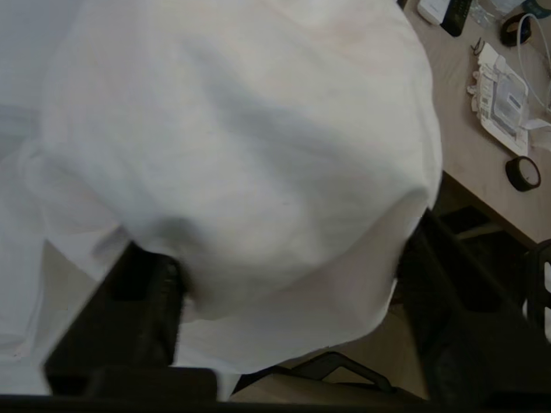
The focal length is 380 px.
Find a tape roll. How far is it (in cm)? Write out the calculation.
Location: (523, 174)
Opposite edges: (517, 157), (528, 190)
Size in pixels = sqrt((528 - 517)^2 + (190 - 157)^2) = 35 px
Actual size ≈ 5.4 cm
Distance = focal length * actual size / size in pixels = 380 * 5.4 / 35 = 58.6 cm
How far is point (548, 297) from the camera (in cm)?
35.9
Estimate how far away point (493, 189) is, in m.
0.567
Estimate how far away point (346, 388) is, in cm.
68.2
